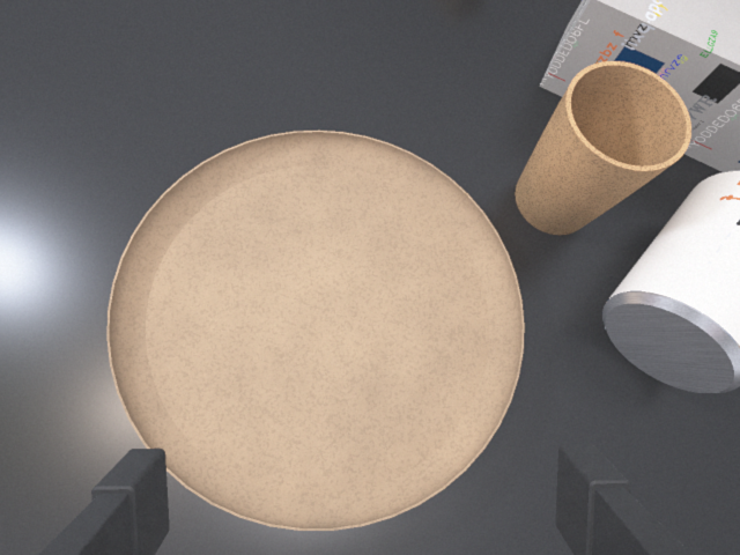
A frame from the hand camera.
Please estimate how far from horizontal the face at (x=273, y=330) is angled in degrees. 0 deg.
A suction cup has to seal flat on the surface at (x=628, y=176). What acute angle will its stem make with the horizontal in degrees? 3 deg.
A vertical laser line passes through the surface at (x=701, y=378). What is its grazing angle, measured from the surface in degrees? 0 deg.
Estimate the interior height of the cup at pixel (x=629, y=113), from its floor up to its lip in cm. 8cm.
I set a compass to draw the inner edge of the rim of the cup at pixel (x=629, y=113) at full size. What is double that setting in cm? 6cm.
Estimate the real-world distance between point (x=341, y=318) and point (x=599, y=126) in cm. 19cm.
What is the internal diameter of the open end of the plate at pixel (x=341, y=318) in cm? 22cm.
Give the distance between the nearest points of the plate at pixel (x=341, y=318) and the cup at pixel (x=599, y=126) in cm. 3cm.
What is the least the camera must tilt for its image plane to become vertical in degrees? 69 deg.
